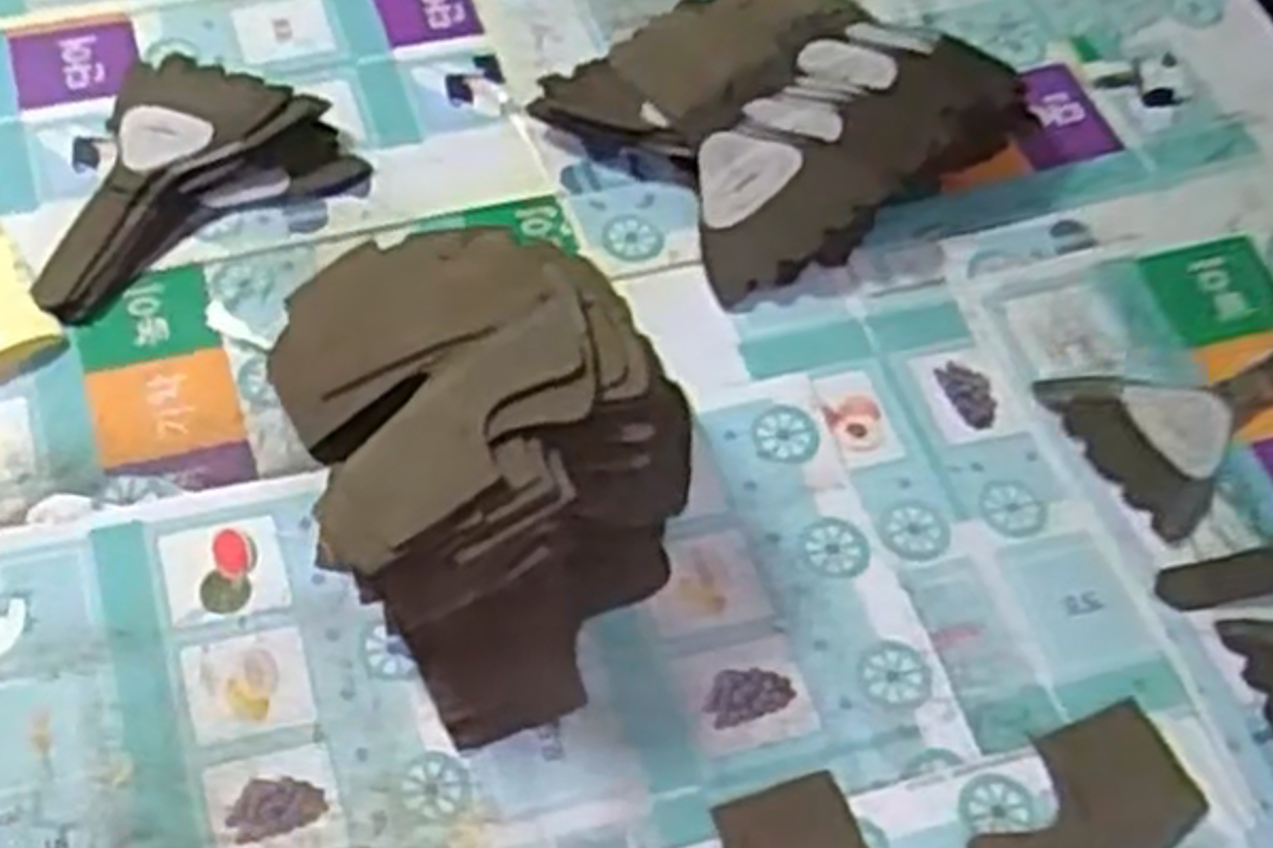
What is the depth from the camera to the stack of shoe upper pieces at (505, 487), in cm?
77.7
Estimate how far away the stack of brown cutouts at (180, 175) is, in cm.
93.5
